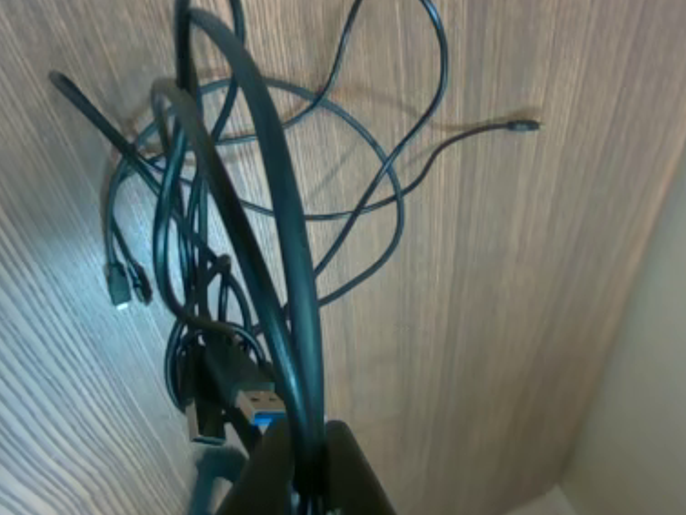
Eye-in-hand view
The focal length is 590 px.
Work out how far the spot at <113, 475> is from the camera's viewpoint. No need to be exact. Don't use digits. -> Forty-eight centimetres
Estimate the camera's range to the spot at <612, 302>. No need to be exact. Don't use digits. -> Sixty-six centimetres
Report the depth value at the spot at <413, 151>. No need to be exact. Don't use digits. -> Thirty-nine centimetres
between the spot at <2, 31> and the spot at <126, 144> which is further from camera -> The spot at <126, 144>
What's the z-distance of the spot at <601, 282> from the camera? No need to be exact. Don't use digits. -> Sixty-one centimetres
The spot at <404, 60> is how far from the camera? No need to be exact. Don't use digits. -> Thirty-five centimetres
